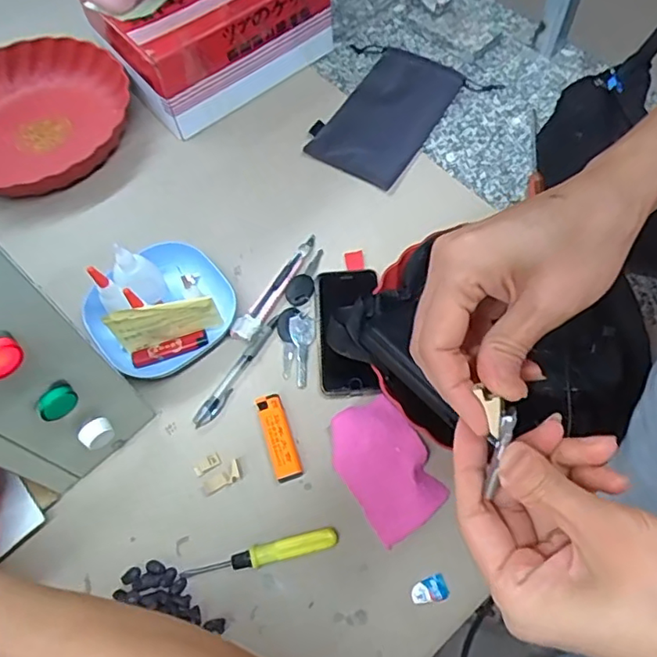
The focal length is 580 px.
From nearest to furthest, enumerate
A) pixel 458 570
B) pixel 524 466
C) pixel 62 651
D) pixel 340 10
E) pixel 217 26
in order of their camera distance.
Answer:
1. pixel 524 466
2. pixel 62 651
3. pixel 458 570
4. pixel 217 26
5. pixel 340 10

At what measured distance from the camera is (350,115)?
73.2cm

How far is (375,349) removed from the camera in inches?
20.37

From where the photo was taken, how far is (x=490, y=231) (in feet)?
0.80

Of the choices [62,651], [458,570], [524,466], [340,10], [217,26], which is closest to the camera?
[524,466]

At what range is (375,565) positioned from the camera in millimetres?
496

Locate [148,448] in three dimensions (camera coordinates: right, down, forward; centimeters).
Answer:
(-17.1, 11.4, 55.4)

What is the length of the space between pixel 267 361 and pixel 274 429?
0.08 meters

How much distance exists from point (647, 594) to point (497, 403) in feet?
0.28

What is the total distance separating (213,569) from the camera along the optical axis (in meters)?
0.50

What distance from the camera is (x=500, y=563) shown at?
233 millimetres

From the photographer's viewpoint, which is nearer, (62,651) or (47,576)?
(62,651)

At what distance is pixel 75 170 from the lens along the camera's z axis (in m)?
0.70

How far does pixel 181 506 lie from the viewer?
1.723 ft

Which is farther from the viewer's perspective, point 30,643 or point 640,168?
point 30,643

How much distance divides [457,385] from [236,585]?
13.15 inches

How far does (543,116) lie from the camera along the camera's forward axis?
0.72m

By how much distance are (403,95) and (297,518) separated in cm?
53.4

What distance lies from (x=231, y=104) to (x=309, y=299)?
31.1 centimetres

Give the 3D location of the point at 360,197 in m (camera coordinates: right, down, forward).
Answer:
(0.037, -0.155, 0.689)

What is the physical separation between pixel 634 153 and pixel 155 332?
45.5 cm

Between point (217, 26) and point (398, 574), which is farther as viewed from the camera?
point (217, 26)

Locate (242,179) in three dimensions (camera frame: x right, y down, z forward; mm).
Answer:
(-103, -178, 698)
